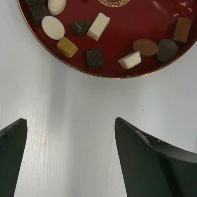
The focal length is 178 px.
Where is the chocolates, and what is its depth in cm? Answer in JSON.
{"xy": [98, 26], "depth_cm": 26.4}
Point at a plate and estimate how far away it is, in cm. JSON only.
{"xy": [125, 24], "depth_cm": 28.0}
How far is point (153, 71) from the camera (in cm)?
25.9
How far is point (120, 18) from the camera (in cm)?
28.0
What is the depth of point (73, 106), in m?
0.28
